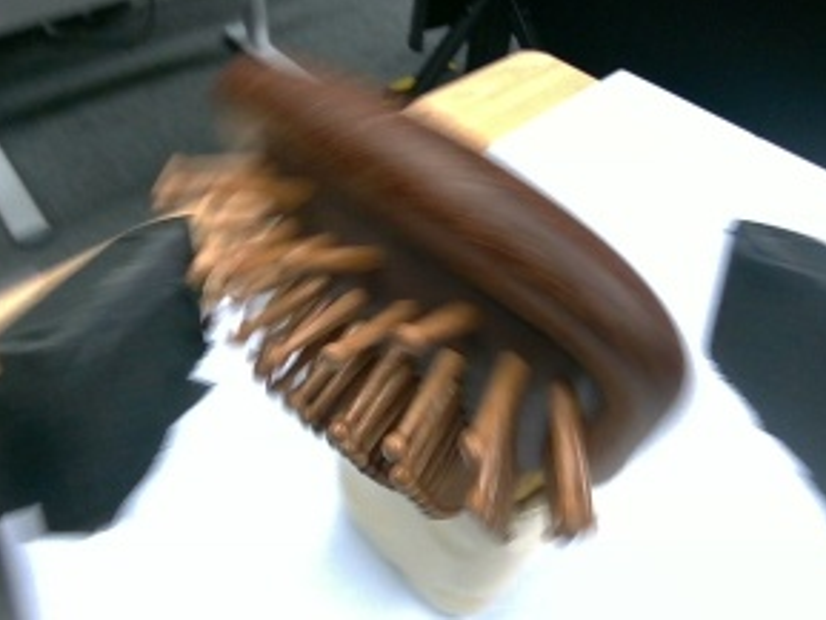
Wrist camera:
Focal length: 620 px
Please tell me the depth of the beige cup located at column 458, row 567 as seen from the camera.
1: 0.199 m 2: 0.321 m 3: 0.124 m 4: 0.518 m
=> 1: 0.199 m
